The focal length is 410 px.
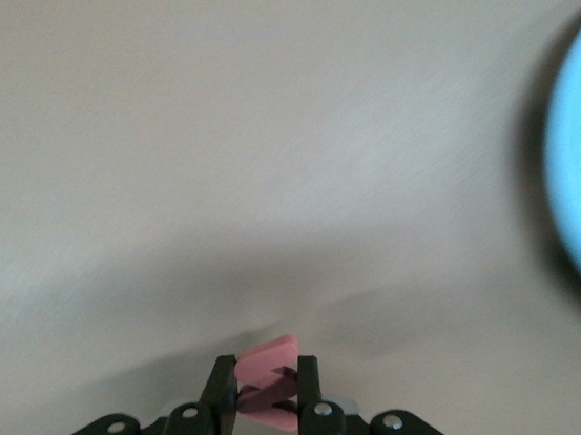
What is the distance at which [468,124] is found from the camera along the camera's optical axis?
20.2cm

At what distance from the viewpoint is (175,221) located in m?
0.21

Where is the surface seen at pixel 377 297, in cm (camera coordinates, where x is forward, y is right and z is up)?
(20.6, 4.4, -4.1)

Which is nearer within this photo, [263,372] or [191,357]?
[263,372]

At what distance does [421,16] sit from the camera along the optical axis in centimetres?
20.3

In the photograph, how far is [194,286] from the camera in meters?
0.21

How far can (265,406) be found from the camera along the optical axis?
14.6 cm

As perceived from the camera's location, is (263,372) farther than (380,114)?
No

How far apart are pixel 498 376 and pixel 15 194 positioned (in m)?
0.27

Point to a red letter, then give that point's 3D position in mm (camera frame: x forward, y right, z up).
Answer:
(267, 361), at (146, -8, -53)

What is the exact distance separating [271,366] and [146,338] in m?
0.10

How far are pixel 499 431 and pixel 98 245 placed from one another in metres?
0.23

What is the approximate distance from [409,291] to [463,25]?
5.32 inches

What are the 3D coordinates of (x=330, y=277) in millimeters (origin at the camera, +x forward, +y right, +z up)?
(207, 20, -31)

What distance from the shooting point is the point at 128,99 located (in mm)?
212

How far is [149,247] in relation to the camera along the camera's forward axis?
0.696ft

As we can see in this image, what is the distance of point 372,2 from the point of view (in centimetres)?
20.5
